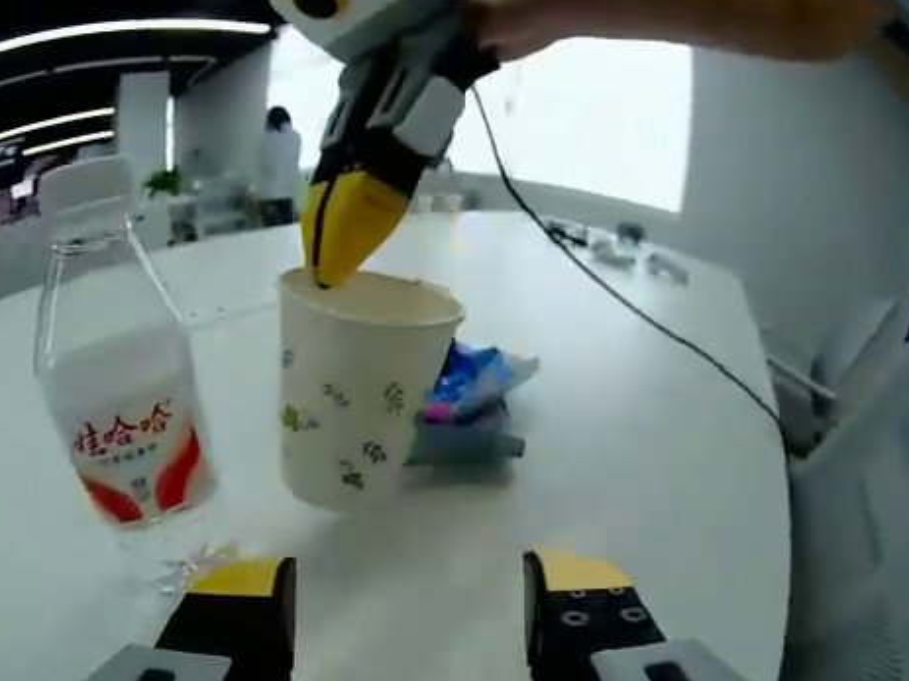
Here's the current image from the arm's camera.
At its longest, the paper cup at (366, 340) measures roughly 96 millimeters.
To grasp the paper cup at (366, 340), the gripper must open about 57 millimeters.
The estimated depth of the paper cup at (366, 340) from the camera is 136 millimeters.
